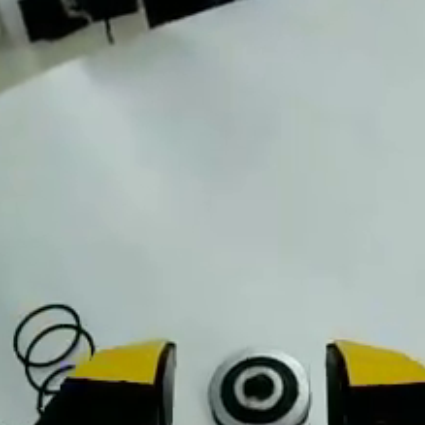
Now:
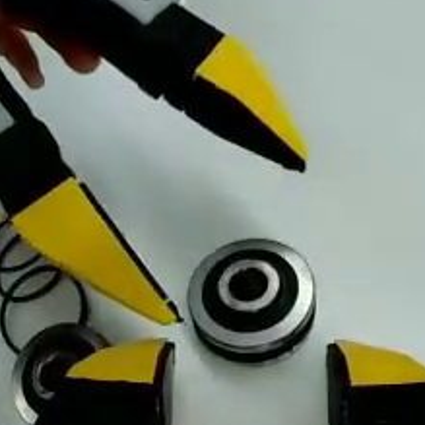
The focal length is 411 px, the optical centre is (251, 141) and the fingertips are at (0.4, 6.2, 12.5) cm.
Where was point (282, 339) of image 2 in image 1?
out of view
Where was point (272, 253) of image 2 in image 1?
[277, 361]
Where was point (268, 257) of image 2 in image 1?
[274, 364]
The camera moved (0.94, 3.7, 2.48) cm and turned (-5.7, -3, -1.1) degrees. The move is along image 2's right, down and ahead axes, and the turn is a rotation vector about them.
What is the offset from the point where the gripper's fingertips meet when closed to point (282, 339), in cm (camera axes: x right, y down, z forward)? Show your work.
Match in image 1: out of view, so can't triangulate
Depth by eye ≈ 11.5 cm
Right of the camera ≈ 1.0 cm
Down from the camera ≈ 6.1 cm
Offset = (right, down, depth) − fingertips = (1.0, 6.1, 11.5) − (0.4, 6.2, 12.5) = (0.6, -0.1, -1.0) cm
Between the fingers? yes
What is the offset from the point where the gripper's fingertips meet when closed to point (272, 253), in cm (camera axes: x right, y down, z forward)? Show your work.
Match in image 1: (277, 361)
Lens distortion: too large to triangulate
Depth by eye ≈ 13.5 cm
Right of the camera = (x − centre x) × depth ÷ focal length = (272 − 251) × 13.5 ÷ 411 = 0.7 cm
Down from the camera = (y − centre y) × depth ÷ focal length = (253 − 141) × 13.5 ÷ 411 = 3.7 cm
Offset = (right, down, depth) − fingertips = (0.7, 3.7, 13.5) − (0.4, 6.2, 12.5) = (0.3, -2.5, 1.0) cm
Between the fingers? no
